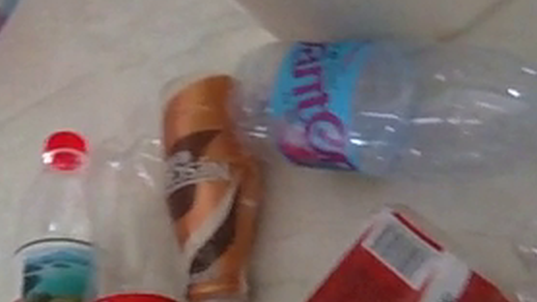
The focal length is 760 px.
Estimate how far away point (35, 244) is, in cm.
49.3
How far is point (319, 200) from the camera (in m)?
0.440
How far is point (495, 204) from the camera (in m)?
0.373
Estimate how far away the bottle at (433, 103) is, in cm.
37.4
